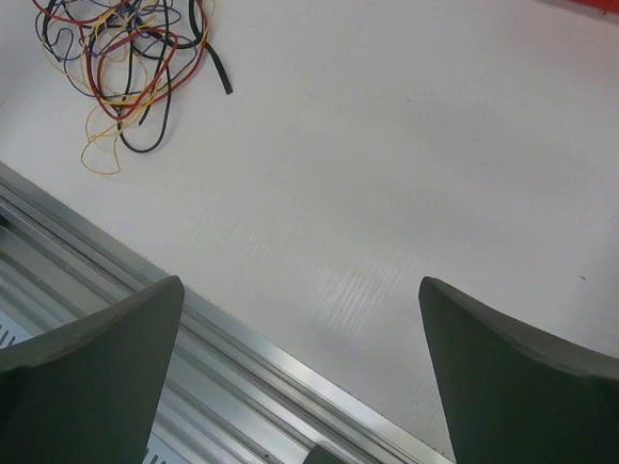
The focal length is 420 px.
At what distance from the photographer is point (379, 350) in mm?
355

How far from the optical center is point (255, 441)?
1.172 ft

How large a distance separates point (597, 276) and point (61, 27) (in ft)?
2.033

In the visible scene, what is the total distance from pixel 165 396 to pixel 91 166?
25.4cm

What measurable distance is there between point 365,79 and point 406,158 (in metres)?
0.091

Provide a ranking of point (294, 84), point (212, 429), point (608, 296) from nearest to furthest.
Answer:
1. point (608, 296)
2. point (212, 429)
3. point (294, 84)

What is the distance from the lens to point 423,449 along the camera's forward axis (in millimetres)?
333

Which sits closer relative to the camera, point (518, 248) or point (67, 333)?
point (67, 333)

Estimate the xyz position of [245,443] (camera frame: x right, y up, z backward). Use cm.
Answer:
(-5.5, -18.5, -35.8)

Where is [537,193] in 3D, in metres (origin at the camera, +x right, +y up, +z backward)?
(0.194, 0.033, -0.357)

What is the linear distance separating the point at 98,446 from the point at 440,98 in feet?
1.262

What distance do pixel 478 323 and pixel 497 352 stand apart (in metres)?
0.010

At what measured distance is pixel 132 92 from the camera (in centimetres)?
45.2

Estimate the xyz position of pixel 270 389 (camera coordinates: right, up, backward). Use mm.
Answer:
(-34, -139, -364)

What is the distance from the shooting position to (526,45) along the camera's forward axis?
15.15 inches

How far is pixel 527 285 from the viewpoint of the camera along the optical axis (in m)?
0.344

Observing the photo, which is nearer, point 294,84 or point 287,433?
point 287,433

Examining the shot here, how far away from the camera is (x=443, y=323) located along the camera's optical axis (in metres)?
0.124

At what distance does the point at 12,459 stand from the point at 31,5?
0.620 meters

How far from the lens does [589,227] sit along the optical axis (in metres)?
0.344

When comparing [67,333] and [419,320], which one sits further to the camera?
[419,320]

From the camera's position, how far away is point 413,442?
33.5 centimetres

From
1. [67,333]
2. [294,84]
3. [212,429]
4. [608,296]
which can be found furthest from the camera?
[294,84]
